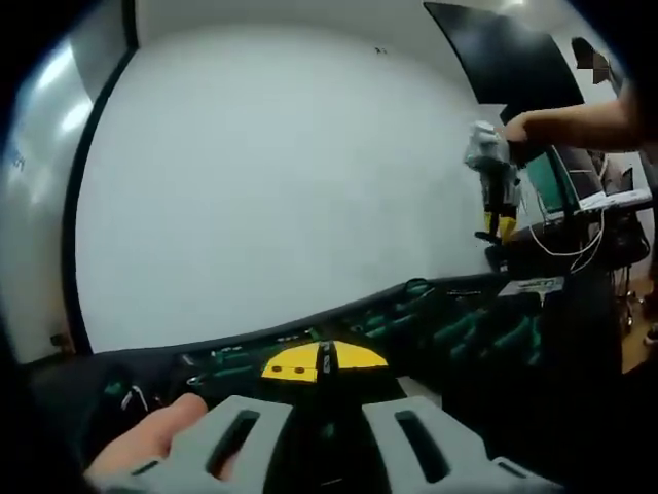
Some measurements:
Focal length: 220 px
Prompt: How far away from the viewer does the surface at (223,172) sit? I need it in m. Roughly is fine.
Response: Approx. 0.59 m

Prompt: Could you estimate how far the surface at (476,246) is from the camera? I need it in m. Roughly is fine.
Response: Approx. 1.05 m

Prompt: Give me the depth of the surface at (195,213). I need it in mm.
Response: Approx. 540 mm

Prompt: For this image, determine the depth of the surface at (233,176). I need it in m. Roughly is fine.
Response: Approx. 0.60 m

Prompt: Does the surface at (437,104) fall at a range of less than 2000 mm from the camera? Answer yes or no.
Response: Yes

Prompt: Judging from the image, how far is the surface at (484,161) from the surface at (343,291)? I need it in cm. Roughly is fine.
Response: Approx. 55 cm

